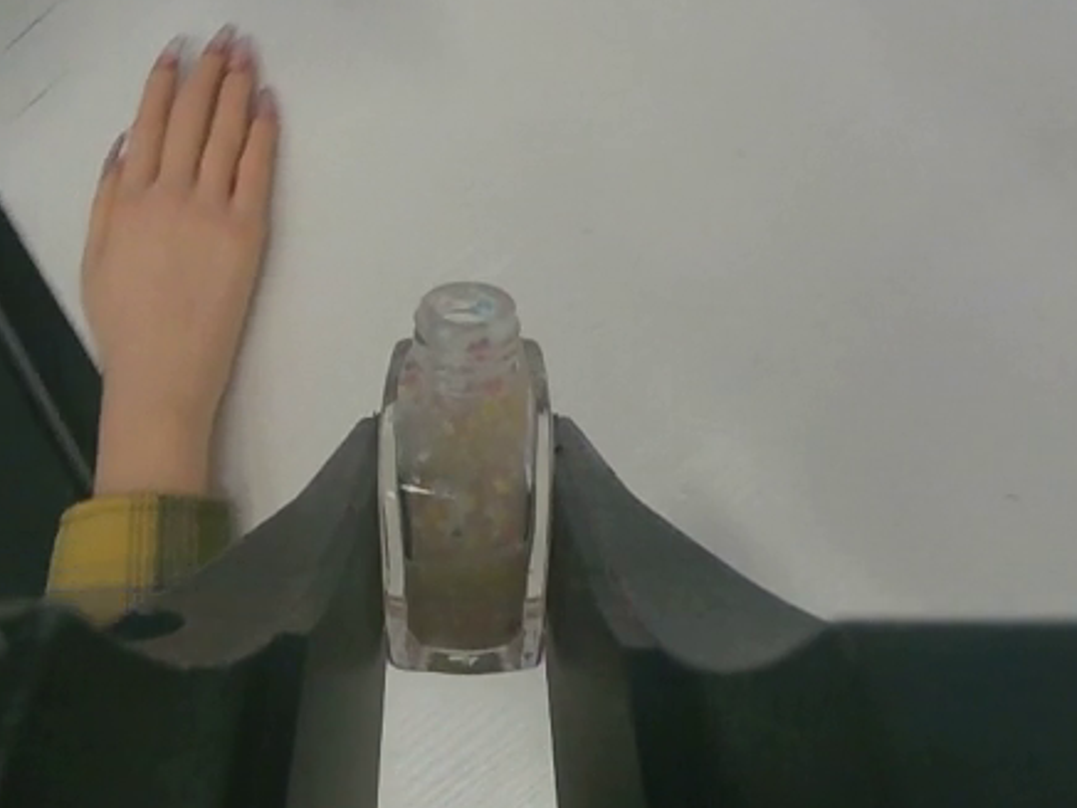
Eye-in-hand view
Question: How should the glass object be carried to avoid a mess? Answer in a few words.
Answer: Keep it upright and move slowly.

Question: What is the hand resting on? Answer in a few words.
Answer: A white surface.

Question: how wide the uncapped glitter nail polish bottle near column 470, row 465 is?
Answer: The uncapped glitter nail polish bottle near column 470, row 465 has a width of 20 millimetres.

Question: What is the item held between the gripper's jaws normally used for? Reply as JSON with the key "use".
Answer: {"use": "holding nail polish for painting nails"}

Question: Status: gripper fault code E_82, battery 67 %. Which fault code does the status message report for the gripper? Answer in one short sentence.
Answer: The gripper's fault code is E_82.

